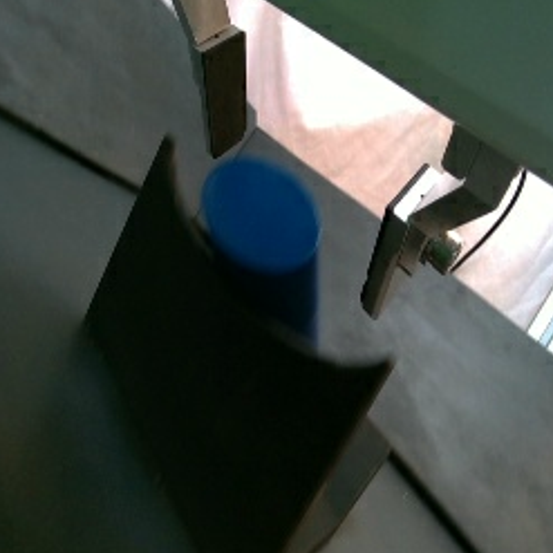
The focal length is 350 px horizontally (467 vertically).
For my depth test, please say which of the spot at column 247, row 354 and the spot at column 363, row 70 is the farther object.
The farther one is the spot at column 363, row 70.
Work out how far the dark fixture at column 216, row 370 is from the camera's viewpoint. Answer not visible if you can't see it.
Depth: 120 millimetres.
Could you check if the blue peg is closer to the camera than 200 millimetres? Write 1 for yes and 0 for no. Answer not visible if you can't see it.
1
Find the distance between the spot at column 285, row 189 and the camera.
Roughly 131 millimetres from the viewpoint.
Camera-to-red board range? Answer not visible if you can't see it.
not visible
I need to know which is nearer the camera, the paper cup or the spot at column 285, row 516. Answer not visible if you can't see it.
not visible
